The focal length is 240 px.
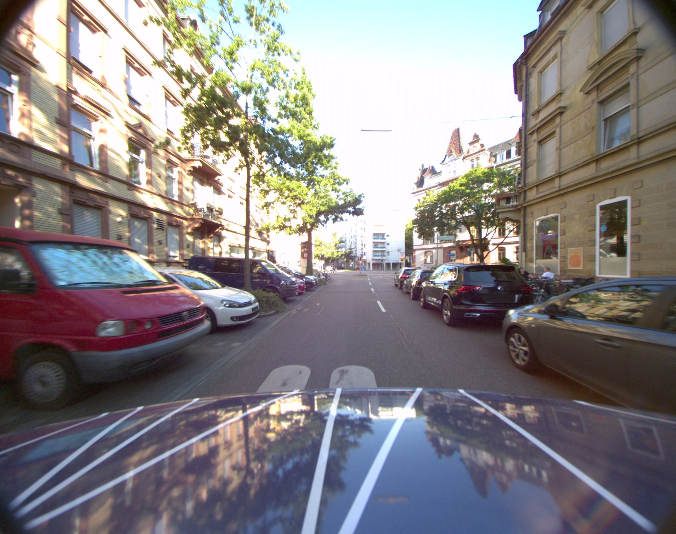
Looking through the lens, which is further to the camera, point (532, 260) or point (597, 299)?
point (532, 260)

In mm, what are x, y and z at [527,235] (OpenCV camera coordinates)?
(9985, -1821, 12610)

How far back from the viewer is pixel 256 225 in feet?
88.5

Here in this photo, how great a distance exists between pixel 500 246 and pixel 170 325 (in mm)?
43464

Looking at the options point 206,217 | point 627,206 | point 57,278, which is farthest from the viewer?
point 206,217

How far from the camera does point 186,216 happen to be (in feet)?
50.1

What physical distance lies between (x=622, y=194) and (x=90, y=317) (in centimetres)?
1407

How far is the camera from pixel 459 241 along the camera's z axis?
38.2 m

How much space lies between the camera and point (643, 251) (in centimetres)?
768

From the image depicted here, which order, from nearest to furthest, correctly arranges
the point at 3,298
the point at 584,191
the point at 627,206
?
the point at 3,298 < the point at 627,206 < the point at 584,191

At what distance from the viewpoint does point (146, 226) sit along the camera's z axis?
491 inches

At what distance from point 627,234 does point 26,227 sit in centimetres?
1987

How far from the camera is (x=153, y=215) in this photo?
41.9 ft

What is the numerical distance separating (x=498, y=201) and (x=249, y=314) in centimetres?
1563

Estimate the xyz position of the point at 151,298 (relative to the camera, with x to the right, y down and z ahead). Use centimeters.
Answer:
(-267, 42, 337)

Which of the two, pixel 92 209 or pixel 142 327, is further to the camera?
pixel 92 209

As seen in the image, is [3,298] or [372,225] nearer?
[3,298]

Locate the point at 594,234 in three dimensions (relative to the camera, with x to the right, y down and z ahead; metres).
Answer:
(9.89, -1.37, 9.21)

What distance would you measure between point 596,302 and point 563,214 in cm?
1110

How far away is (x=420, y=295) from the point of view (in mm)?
9204

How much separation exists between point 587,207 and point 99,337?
14547 mm

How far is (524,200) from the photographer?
12.7m

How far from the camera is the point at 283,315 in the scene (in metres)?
8.21
